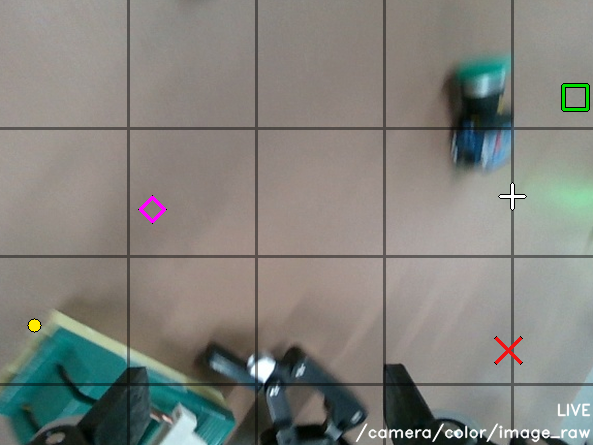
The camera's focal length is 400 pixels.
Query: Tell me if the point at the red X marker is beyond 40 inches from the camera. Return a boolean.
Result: False
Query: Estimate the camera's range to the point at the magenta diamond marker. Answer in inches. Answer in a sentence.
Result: From where the picture was taken, the point at the magenta diamond marker is about 8.4 inches away.
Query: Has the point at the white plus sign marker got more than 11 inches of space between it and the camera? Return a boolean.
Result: True
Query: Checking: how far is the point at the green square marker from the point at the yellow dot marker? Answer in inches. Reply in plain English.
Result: Straight-line distance, the point at the green square marker to the point at the yellow dot marker: 18.9 inches.
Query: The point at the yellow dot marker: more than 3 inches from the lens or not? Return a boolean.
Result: True
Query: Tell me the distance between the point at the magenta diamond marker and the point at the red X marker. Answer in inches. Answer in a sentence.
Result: A string stretched from the point at the magenta diamond marker to the point at the red X marker would measure 16.5 inches.
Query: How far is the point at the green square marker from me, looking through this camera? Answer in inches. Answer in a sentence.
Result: The range from the camera to the point at the green square marker is 15.3 inches.
